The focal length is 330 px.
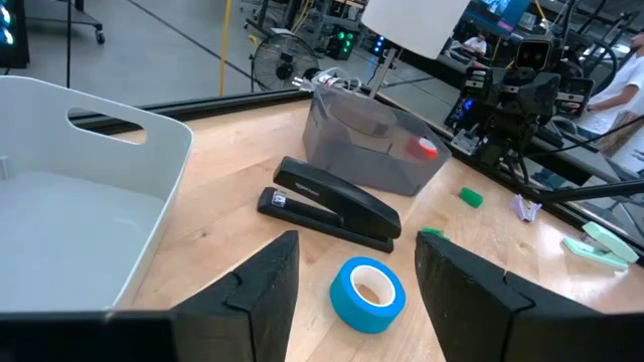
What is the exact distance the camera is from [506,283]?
2.74 inches

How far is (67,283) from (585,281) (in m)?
0.629

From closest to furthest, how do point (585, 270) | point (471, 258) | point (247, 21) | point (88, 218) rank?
point (471, 258), point (88, 218), point (585, 270), point (247, 21)

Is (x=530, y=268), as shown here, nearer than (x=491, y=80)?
Yes

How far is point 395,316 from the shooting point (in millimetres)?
266

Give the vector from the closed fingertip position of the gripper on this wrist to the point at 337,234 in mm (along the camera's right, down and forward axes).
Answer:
(4, 35, 240)

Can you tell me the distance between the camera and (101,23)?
2.767 meters

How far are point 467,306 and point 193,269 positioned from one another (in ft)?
0.751

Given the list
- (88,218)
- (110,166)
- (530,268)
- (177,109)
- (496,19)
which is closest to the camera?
(88,218)

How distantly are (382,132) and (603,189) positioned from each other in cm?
43.8

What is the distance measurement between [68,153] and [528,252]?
23.02 inches

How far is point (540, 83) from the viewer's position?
471 millimetres

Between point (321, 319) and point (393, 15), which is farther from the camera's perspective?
point (393, 15)

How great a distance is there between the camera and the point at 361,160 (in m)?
0.442

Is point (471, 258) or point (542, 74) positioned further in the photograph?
point (542, 74)

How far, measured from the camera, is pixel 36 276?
208 millimetres

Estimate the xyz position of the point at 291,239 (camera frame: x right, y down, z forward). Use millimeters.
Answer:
(-10, 16, 97)

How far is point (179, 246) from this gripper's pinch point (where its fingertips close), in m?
0.206

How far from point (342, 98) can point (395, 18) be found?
0.538ft

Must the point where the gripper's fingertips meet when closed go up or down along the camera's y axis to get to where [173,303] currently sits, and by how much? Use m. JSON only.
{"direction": "down", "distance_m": 0.064}

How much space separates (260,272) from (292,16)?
4.988 metres

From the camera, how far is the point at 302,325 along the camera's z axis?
0.251 meters

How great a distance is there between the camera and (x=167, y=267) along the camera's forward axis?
0.813 feet

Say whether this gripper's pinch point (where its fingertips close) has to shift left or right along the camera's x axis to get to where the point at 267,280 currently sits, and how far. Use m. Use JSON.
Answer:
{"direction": "left", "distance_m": 0.023}

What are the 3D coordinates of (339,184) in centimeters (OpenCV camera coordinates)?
(1.5, 0.0, 33.9)

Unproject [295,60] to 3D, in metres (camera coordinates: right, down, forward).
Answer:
(-0.256, -1.082, 2.843)

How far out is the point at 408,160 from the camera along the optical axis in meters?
0.461
